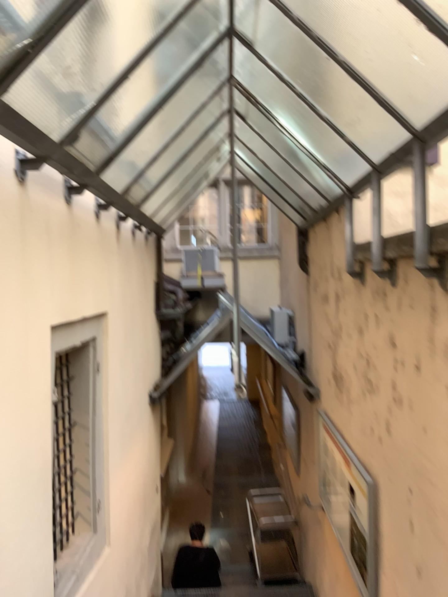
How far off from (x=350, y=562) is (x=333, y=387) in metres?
1.30

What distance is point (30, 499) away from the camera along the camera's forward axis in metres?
2.20

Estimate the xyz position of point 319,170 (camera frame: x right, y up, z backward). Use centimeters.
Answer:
(64, 86, -338)

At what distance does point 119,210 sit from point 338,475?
2.67 meters

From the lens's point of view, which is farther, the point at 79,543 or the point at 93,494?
the point at 93,494

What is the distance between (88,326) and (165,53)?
74.4 inches

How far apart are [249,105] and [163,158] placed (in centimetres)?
69

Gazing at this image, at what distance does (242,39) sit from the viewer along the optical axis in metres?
2.64

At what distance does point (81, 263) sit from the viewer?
2.99 m

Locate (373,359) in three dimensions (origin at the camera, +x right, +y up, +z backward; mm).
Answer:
(928, -390, -3123)

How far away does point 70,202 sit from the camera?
9.10ft

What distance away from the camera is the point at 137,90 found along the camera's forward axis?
231cm

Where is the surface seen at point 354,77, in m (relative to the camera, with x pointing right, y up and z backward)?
(0.54, 0.92, -2.09)

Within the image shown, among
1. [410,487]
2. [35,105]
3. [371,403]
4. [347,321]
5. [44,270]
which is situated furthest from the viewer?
[347,321]

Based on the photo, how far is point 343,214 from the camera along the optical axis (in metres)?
3.54

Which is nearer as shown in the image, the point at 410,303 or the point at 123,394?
the point at 410,303

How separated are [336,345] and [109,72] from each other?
9.32 ft

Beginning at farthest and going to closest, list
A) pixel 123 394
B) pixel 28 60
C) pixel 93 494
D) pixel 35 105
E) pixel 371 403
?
1. pixel 123 394
2. pixel 93 494
3. pixel 371 403
4. pixel 35 105
5. pixel 28 60

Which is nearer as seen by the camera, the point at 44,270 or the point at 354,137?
the point at 44,270

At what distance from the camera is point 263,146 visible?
405cm

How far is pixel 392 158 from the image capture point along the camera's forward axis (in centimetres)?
241

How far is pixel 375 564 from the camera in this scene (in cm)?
309

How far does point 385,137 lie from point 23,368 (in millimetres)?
1921
